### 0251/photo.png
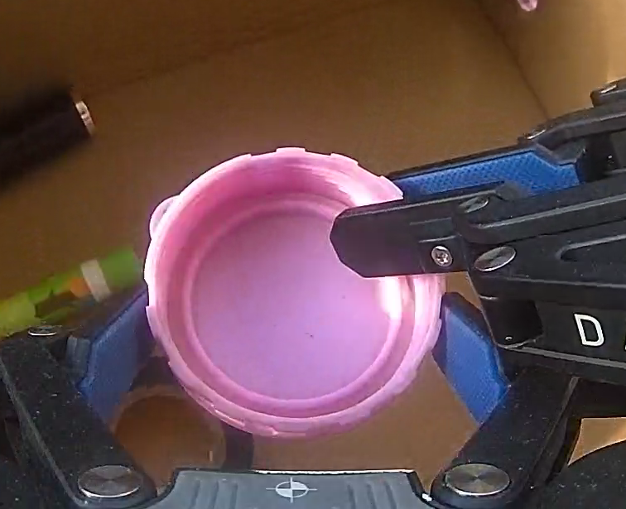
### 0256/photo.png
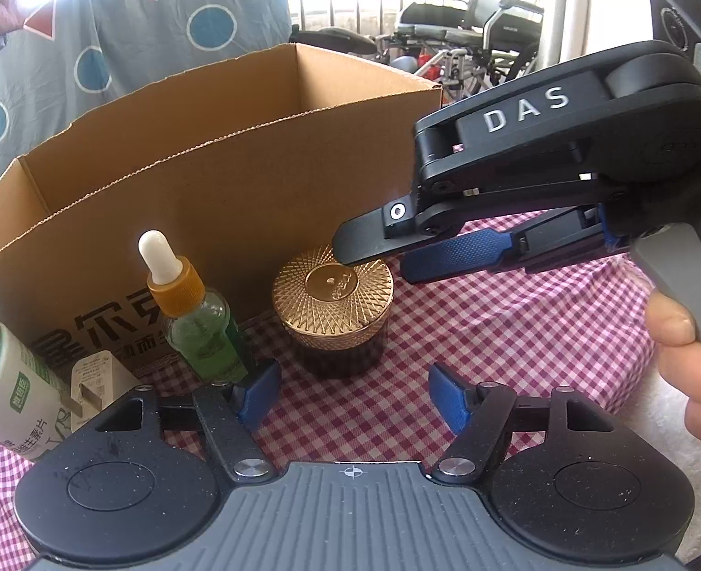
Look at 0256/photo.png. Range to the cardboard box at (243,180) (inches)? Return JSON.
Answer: {"estimate_in": 5.3}
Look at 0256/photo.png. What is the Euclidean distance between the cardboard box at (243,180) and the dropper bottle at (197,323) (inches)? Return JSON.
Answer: {"estimate_in": 2.4}
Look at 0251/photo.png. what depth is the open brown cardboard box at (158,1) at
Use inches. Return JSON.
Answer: {"estimate_in": 7.8}
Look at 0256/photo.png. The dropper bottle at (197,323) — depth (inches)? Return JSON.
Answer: {"estimate_in": 5.0}
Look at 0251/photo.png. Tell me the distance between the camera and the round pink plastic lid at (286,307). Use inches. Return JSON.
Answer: {"estimate_in": 6.0}
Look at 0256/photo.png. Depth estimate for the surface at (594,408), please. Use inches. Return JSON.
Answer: {"estimate_in": 2.9}
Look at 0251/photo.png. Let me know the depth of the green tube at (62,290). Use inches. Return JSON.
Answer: {"estimate_in": 8.1}
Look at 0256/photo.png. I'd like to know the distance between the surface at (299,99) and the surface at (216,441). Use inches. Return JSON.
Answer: {"estimate_in": 12.9}
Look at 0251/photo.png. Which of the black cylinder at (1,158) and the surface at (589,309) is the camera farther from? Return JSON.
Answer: {"estimate": "black cylinder at (1,158)"}
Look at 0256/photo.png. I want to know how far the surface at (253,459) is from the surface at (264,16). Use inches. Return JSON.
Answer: {"estimate_in": 63.2}
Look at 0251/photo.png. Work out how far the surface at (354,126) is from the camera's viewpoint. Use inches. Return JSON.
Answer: {"estimate_in": 10.1}
